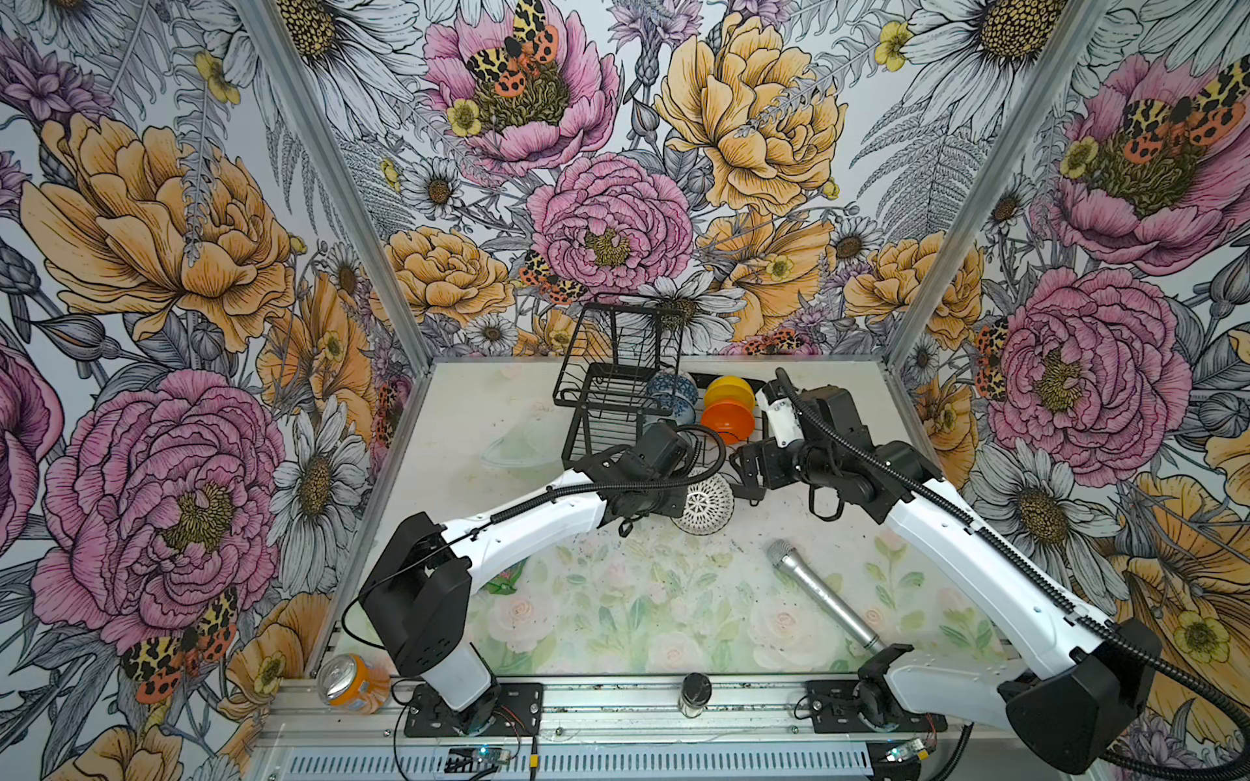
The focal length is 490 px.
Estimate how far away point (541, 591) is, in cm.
87.5
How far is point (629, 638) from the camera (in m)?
0.82
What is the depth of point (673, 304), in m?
1.16
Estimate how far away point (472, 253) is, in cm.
104.7
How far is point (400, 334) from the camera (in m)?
1.17
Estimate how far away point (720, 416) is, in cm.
103.5
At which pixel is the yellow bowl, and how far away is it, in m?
(725, 386), 1.051 m
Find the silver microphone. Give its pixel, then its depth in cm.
(784, 555), 87.2 cm
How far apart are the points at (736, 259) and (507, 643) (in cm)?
86.3
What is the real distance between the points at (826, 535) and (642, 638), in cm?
39.4
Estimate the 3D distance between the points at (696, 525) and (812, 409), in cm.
34.3
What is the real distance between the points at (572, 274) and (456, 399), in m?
0.40
